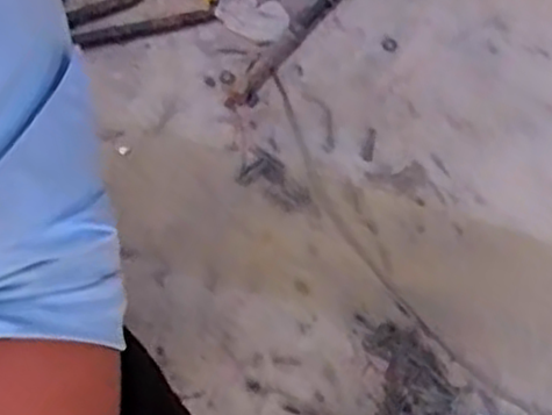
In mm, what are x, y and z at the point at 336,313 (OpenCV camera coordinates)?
(66, 115, 920)

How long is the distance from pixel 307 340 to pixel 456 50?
387 millimetres

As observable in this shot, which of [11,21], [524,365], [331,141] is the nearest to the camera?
[11,21]

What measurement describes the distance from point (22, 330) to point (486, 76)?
76.9 centimetres

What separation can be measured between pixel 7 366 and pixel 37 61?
116 millimetres

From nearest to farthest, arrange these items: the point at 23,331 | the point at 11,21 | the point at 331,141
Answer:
the point at 11,21, the point at 23,331, the point at 331,141

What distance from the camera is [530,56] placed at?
993mm

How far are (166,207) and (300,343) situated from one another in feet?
0.695

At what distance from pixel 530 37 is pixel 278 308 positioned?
0.441m

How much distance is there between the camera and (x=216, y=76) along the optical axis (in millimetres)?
1007

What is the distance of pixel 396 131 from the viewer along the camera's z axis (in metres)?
0.978

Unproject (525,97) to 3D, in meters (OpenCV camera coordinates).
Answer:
(0.294, -0.130, 0.979)

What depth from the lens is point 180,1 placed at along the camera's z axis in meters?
1.034

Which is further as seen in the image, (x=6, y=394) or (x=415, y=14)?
(x=415, y=14)

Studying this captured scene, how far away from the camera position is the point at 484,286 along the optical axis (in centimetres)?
91.8

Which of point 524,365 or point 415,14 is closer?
point 524,365

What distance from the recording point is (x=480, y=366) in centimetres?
89.1

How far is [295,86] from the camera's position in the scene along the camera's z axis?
1001 mm

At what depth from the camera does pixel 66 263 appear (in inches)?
13.89

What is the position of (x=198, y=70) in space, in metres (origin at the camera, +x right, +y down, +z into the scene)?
(-0.091, -0.161, 1.007)

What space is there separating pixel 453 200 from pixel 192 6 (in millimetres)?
391

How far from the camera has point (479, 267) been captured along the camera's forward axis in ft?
3.034

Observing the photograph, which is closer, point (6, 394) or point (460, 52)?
point (6, 394)
